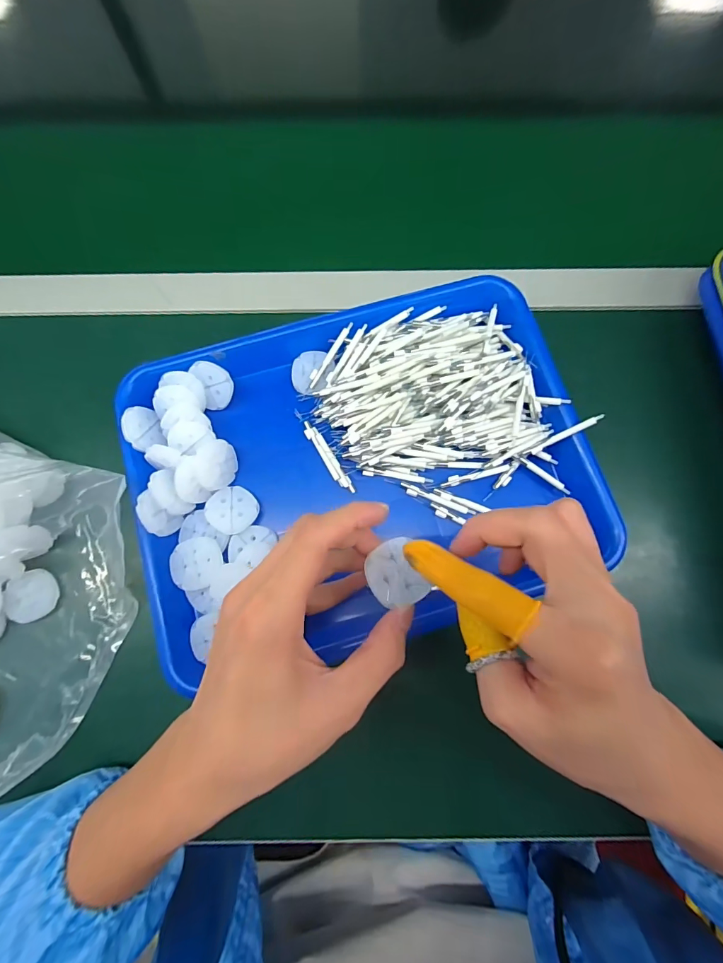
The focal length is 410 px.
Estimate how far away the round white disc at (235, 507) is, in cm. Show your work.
Edge pixels: (214, 528), (250, 492)
Real size ~ 3.7 cm
Apparent size = sqrt((250 - 214)**2 + (528 - 492)**2) = 51 px
Depth = focal length * real size / apparent size = 410 * 3.7 / 51 = 29.7 cm
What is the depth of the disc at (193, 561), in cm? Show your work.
Edge pixels: (196, 536), (196, 590)
Real size ~ 3.9 cm
Apparent size = 590 - 536 = 54 px
Depth = focal length * real size / apparent size = 410 * 3.9 / 54 = 29.6 cm
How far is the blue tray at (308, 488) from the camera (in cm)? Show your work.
Edge pixels: (140, 559), (587, 437)
Real size ~ 34.7 cm
Apparent size = sqrt((587 - 140)**2 + (559 - 437)**2) = 463 px
Depth = focal length * real size / apparent size = 410 * 34.7 / 463 = 30.7 cm
